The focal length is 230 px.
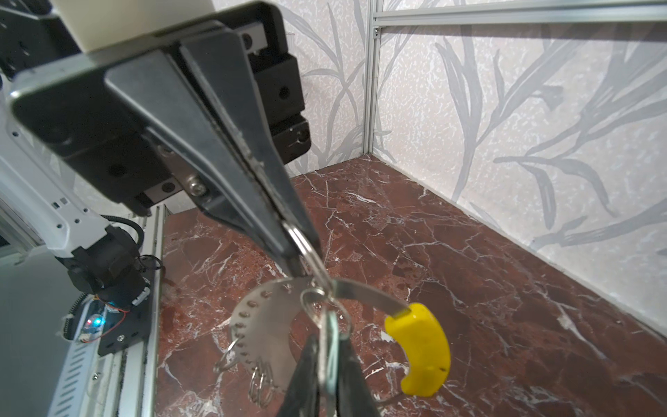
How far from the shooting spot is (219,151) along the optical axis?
0.067 m

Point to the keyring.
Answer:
(266,317)

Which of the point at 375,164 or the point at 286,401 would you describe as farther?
the point at 375,164

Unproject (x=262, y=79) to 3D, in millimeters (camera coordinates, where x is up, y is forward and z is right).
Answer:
(58, 112, -30)

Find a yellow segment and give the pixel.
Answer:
(422, 350)

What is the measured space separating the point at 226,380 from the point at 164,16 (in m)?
0.405

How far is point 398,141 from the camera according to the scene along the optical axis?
79.9cm

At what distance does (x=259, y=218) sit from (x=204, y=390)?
0.396 metres

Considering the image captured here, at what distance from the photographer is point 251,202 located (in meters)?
0.064

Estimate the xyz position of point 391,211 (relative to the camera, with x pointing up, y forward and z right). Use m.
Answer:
(-0.004, 0.622, 0.176)

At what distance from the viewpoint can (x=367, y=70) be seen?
79.0 centimetres

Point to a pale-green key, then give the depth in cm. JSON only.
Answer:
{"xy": [334, 343], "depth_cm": 7.9}

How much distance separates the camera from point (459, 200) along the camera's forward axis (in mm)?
649

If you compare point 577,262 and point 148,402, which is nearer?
point 148,402

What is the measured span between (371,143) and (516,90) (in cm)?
49.1

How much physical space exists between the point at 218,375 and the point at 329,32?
0.815 meters

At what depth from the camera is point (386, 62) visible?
2.434ft

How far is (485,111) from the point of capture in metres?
0.531

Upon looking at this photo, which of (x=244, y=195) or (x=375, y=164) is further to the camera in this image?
(x=375, y=164)

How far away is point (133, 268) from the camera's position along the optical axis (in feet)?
1.411
